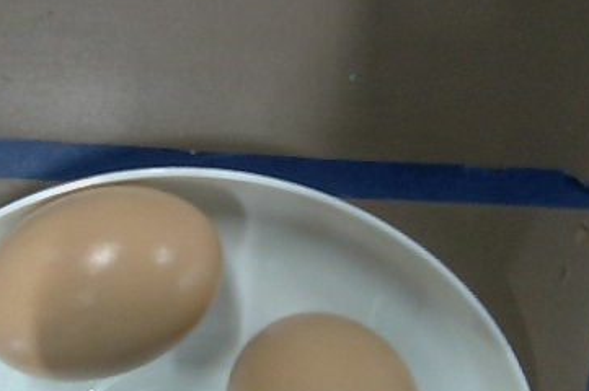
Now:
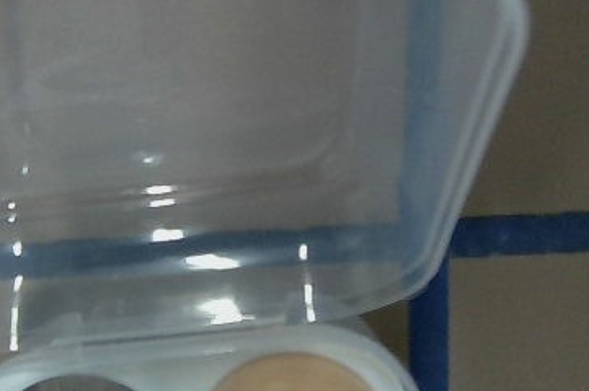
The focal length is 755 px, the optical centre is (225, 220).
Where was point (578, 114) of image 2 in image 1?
out of view
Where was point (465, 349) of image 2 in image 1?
out of view
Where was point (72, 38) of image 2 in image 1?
out of view
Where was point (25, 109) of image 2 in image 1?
out of view
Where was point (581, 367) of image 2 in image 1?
out of view
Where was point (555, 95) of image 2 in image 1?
out of view
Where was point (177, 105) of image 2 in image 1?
out of view
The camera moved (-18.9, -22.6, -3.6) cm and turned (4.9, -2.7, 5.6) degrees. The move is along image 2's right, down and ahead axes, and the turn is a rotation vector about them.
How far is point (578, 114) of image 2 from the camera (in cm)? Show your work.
In image 1: out of view, so can't triangulate
Estimated depth ≈ 17.6 cm
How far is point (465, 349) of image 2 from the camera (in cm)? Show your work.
In image 1: out of view, so can't triangulate
Estimated depth ≈ 18.9 cm
